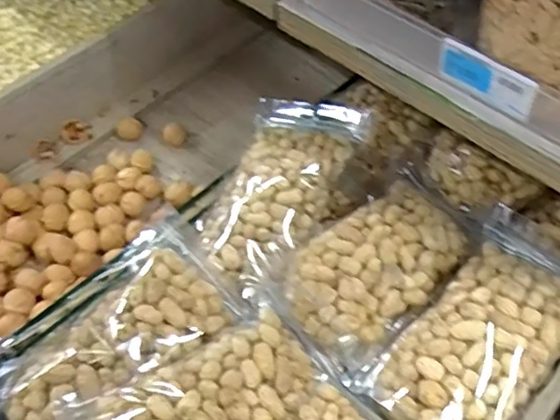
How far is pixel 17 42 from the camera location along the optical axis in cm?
91.2

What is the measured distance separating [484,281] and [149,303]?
28.7 cm

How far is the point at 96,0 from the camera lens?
104.5 centimetres

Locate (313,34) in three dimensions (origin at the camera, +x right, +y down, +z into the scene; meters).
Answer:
(0.031, -0.162, 0.569)

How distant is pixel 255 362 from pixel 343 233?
13.7 centimetres

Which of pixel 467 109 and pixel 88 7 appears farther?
pixel 88 7

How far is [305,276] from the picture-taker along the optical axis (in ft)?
1.721

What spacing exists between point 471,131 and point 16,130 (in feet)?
1.884

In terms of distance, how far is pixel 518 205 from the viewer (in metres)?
0.605

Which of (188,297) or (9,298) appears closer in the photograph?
(188,297)

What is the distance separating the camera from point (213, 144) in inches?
33.40

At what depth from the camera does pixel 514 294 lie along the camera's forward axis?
495mm

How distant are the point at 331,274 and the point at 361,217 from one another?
0.258 feet

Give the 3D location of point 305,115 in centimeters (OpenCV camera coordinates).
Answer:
(2.8, -10.5, 69.0)

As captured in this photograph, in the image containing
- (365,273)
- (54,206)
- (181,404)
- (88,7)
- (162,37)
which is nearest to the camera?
(181,404)

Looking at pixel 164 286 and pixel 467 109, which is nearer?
pixel 467 109

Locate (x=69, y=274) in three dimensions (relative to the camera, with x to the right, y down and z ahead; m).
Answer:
(-0.241, 0.074, 0.723)

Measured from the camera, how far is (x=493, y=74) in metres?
0.444

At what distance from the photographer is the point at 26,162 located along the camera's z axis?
83.3 centimetres

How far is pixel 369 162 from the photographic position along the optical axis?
0.690 m

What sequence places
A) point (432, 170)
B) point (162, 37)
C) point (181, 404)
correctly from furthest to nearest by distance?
point (162, 37) → point (432, 170) → point (181, 404)

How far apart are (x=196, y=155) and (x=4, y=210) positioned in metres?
0.246
